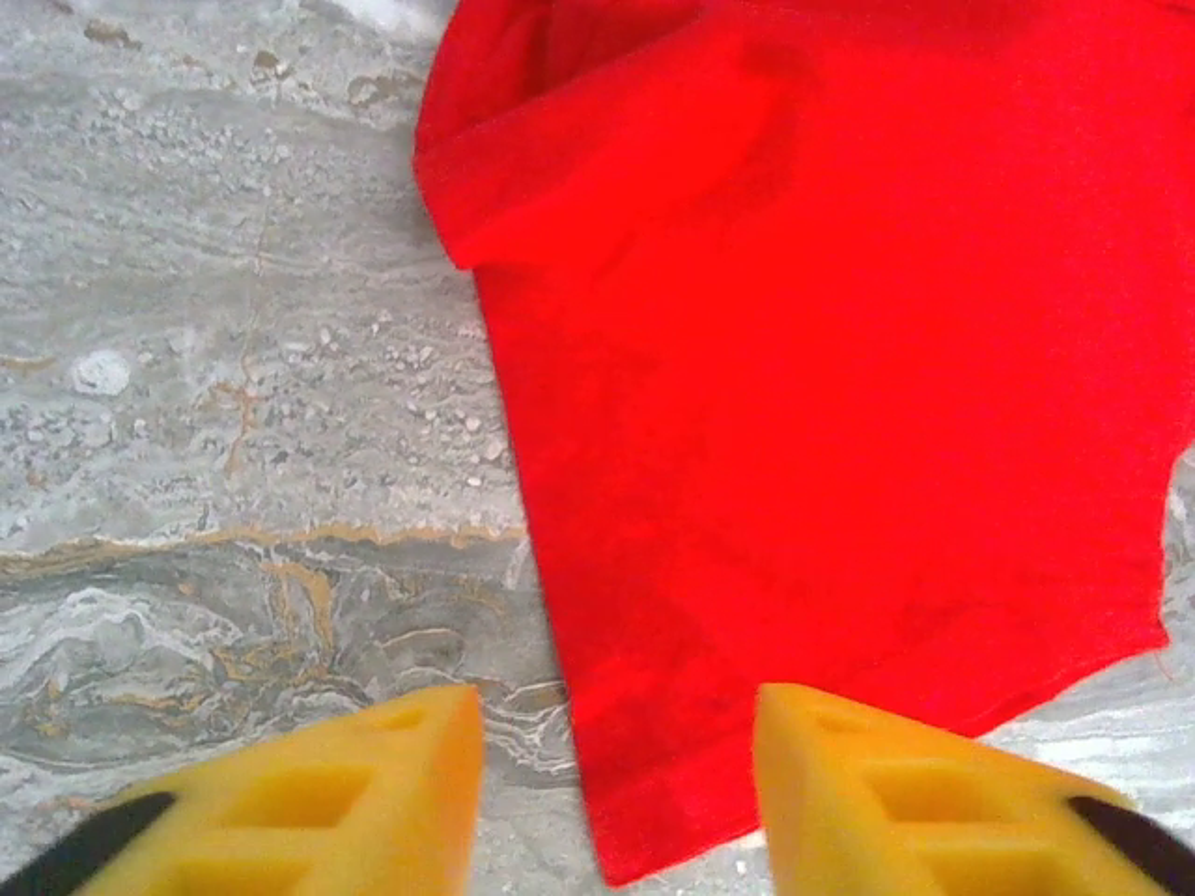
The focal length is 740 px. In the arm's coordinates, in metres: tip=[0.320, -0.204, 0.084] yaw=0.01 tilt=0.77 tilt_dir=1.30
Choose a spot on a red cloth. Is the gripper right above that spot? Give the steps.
Red cloth: at (831, 269)
Going straight down, the gripper lands at: (535, 700)
Error right in the picture: about 0.072 m
Error up in the picture: about 0.106 m
Picture right, in the arm's axes = (cos(yaw), sin(yaw)) = (cos(0.01), sin(0.01)) = (1.000, 0.010)
Picture up, in the arm's axes = (-sin(yaw), cos(yaw)) = (-0.010, 1.000)
Move = error right * picture right + error up * picture up = 0.072 * (1.000, 0.010) + 0.106 * (-0.010, 1.000) = (0.071, 0.107) m
Goal = tip + move = (0.320, -0.204) + (0.071, 0.107) = (0.391, -0.097) m
Distance to move = sqrt(0.071^2 + 0.107^2) = 0.128 m
Lined up (within 0.02 m)? 0.128 >= 0.02, so no
